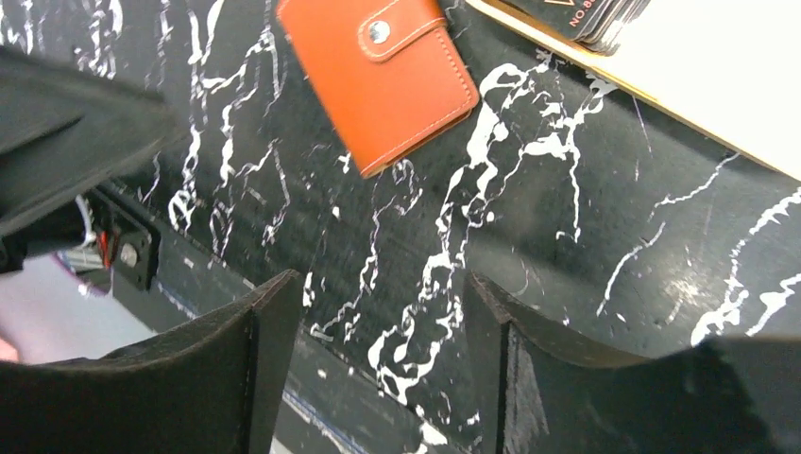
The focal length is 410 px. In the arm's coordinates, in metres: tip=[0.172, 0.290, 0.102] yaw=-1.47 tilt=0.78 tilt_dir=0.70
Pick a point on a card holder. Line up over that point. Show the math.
Card holder: pixel (382, 65)
Where the gripper would land: (461, 228)
Offset right in the image ≈ -0.036 m
Offset up in the image ≈ 0.083 m
Image right, in the arm's axes = (cos(yaw), sin(yaw)) = (cos(-1.47), sin(-1.47)) = (0.101, -0.995)
Image up, in the arm's axes = (-sin(yaw), cos(yaw)) = (0.995, 0.101)
Move = offset right · image right + offset up · image up = -0.036 · (0.101, -0.995) + 0.083 · (0.995, 0.101) = (0.079, 0.044) m
Target = tip + move = (0.172, 0.290) + (0.079, 0.044) = (0.251, 0.334) m
Distance to move = √(0.079² + 0.044²) = 0.090 m
Lined up before the move (within 0.02 m)? 0.090 ≥ 0.02, so no
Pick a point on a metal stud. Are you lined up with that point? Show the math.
Metal stud: pixel (379, 27)
Where the gripper would land: (461, 228)
Offset right in the image ≈ -0.034 m
Offset up in the image ≈ 0.099 m
Image right, in the arm's axes = (cos(yaw), sin(yaw)) = (cos(-1.47), sin(-1.47)) = (0.101, -0.995)
Image up, in the arm's axes = (-sin(yaw), cos(yaw)) = (0.995, 0.101)
Move = offset right · image right + offset up · image up = -0.034 · (0.101, -0.995) + 0.099 · (0.995, 0.101) = (0.095, 0.044) m
Target = tip + move = (0.172, 0.290) + (0.095, 0.044) = (0.267, 0.334) m
Distance to move = √(0.095² + 0.044²) = 0.105 m
Lined up (within 0.02 m)? 0.105 ≥ 0.02, so no
